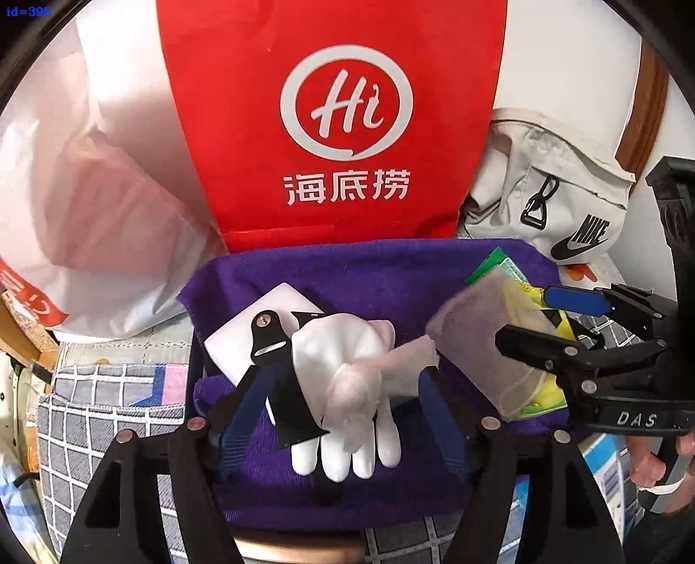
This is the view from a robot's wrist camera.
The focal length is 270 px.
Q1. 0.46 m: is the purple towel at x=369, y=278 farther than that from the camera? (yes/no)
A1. No.

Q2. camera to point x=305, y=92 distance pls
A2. 0.125 m.

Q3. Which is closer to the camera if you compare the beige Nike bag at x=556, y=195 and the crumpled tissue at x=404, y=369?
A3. The crumpled tissue.

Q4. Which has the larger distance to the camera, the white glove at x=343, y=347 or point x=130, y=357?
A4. Point x=130, y=357.

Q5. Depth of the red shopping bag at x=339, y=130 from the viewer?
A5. 0.150 m.

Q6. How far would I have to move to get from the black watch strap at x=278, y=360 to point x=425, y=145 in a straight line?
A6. 0.178 m.

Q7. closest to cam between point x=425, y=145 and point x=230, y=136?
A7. Point x=230, y=136.

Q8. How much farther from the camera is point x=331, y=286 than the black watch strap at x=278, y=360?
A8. 0.087 m.

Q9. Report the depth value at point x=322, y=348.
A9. 0.150 m.

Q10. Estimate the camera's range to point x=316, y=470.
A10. 0.150 m.

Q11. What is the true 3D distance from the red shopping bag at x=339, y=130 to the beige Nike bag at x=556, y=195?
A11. 0.238 m.

